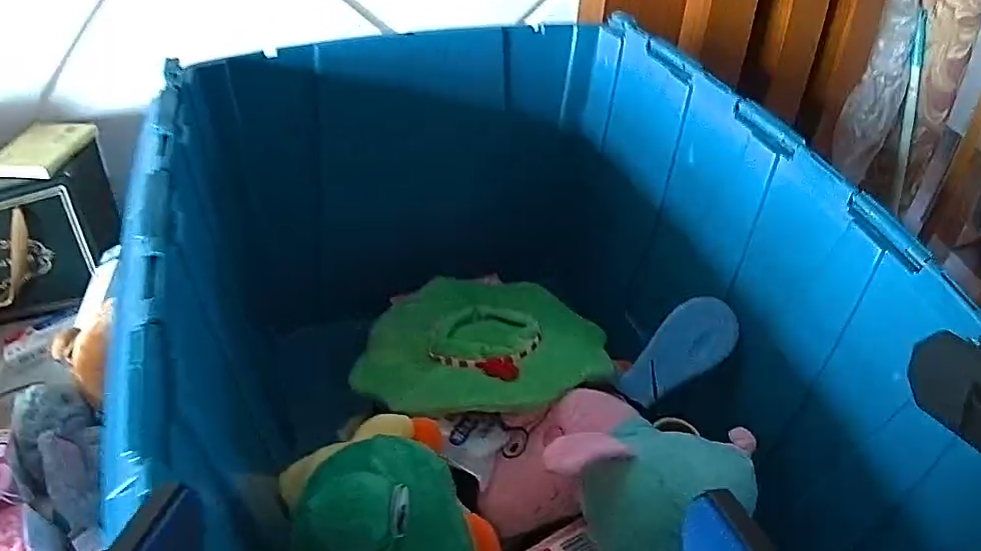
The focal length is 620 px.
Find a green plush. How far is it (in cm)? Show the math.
Position in the image: (453, 347)
Endpoints: (365, 350), (604, 337)
Apparent span = √((604 − 365)² + (350 − 337)²) = 239 px
Real span ≈ 20.4 cm
Depth = focal length × real span / apparent span = 620 × 20.4 / 239 = 52.9 cm
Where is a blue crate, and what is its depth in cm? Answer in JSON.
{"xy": [303, 184], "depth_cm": 51.8}
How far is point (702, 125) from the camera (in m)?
0.39
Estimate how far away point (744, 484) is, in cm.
33.3
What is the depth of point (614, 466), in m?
0.35
